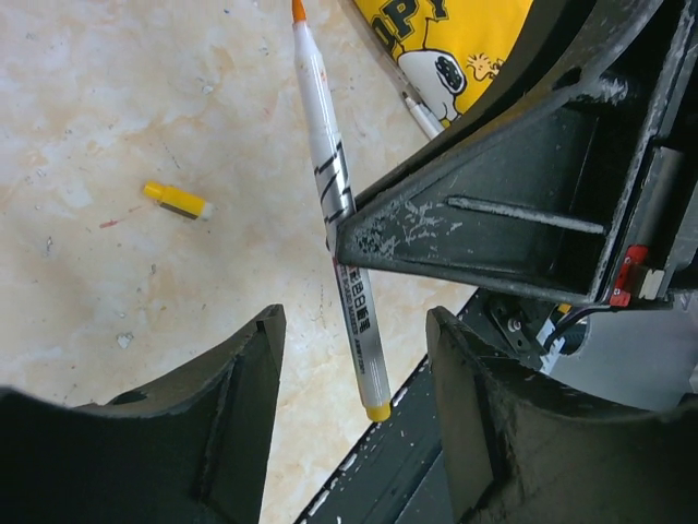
closer to viewer the surface at (35, 98) vs the surface at (288, 35) - the surface at (35, 98)
camera-nearest of the surface at (188, 145) and the surface at (672, 71) - the surface at (672, 71)
the surface at (110, 353) camera range - 23.8 cm
camera depth of the surface at (647, 130) - 11.6 cm
3D distance between the surface at (188, 145) and the surface at (110, 353) - 13.6 cm
the surface at (32, 276) distance to camera - 22.3 cm
the surface at (647, 130) to the surface at (288, 35) straight line - 28.5 cm
